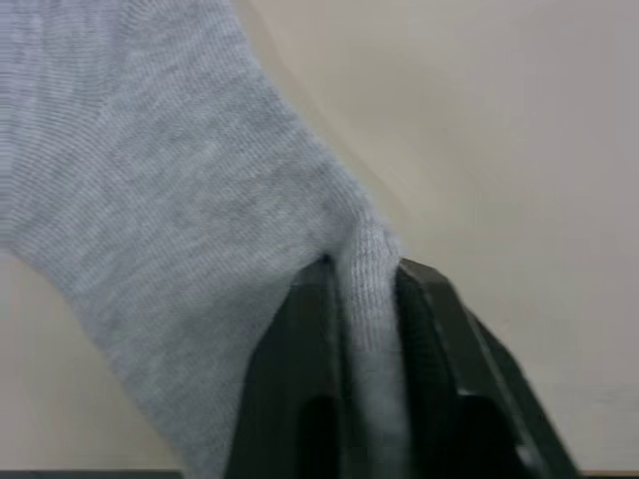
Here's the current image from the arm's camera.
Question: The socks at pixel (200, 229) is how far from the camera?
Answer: Its depth is about 0.093 meters.

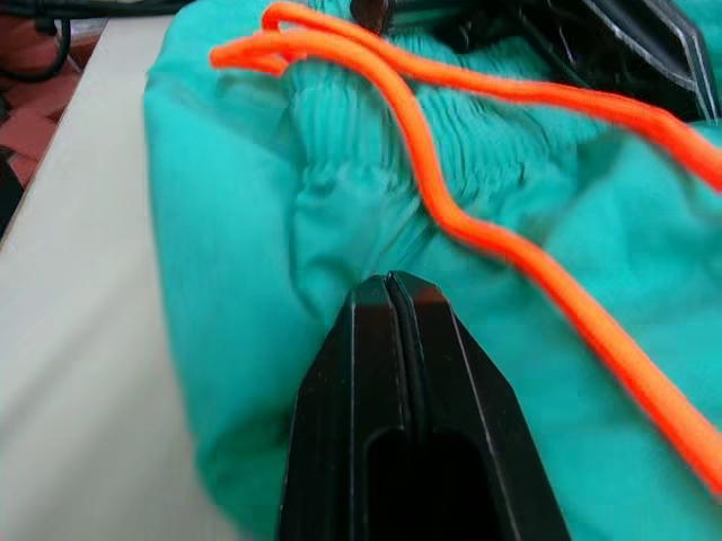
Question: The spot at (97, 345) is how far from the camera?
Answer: Its depth is about 0.104 meters.

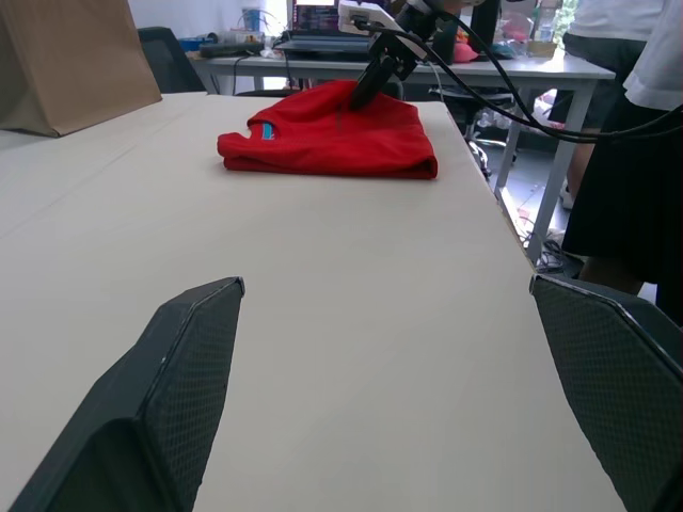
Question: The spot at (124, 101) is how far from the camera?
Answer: Its depth is about 0.643 meters.

